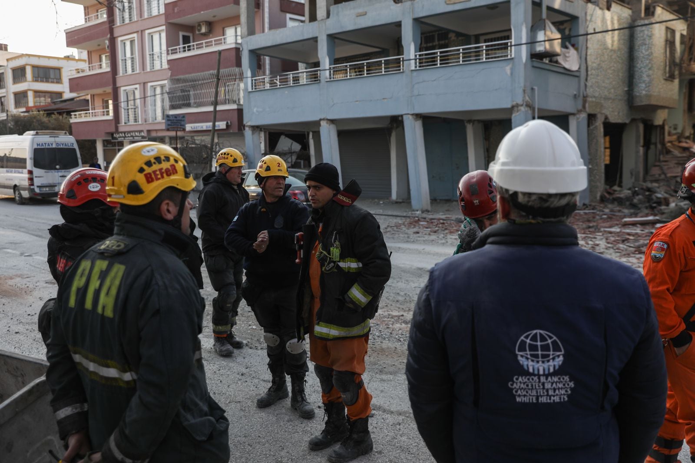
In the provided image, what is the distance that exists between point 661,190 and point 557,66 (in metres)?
6.14

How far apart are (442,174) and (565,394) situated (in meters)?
21.5

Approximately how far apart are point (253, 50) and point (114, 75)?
13.6m

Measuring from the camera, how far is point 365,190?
25.2 m

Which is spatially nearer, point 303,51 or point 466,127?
point 466,127

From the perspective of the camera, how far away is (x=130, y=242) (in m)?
2.15

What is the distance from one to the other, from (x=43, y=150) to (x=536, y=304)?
23.9 metres

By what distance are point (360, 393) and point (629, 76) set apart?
885 inches

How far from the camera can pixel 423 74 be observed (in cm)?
1870

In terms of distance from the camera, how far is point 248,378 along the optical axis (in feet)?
17.0

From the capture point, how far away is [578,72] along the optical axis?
63.0ft

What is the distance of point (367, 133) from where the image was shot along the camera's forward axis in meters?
24.5

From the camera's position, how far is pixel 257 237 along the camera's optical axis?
4.92 meters

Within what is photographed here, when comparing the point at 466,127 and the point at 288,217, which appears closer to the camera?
the point at 288,217

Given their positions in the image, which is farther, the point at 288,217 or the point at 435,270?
the point at 288,217

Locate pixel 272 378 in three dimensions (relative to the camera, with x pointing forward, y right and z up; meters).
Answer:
(4.95, -0.66, -1.29)

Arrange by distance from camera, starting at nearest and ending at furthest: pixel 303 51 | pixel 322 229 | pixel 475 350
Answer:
pixel 475 350
pixel 322 229
pixel 303 51

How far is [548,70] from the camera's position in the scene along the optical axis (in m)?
17.7

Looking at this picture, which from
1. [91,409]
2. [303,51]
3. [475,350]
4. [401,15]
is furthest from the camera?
[303,51]

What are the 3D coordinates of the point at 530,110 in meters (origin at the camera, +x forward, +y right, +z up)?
(16.88, 5.46, 3.62)

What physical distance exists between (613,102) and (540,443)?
22.1 metres

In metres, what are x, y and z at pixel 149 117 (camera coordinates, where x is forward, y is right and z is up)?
(31.31, -11.00, 6.30)

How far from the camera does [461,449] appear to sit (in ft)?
6.14
